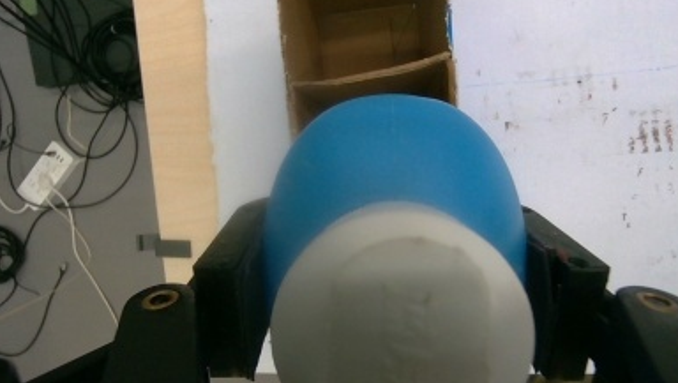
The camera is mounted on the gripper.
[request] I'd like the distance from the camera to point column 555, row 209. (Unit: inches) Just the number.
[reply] 14.6
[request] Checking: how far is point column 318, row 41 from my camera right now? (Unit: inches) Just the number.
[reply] 14.6
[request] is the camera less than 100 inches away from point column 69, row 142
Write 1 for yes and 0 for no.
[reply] 1
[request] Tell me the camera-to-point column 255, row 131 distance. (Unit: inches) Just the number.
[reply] 16.2
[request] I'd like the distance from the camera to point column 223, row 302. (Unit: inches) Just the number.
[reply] 3.0
